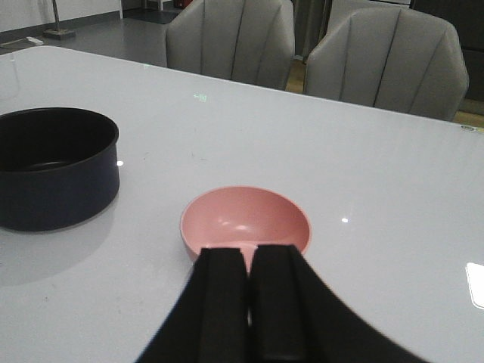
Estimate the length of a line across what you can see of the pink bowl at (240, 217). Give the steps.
True size ~ 13.7 cm
Edge pixels: (181, 216), (309, 239)
Size in pixels = sqrt((309 - 181)**2 + (239 - 216)**2) = 130 px
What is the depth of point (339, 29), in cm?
119.6
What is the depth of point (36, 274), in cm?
38.2
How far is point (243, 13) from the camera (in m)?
1.341
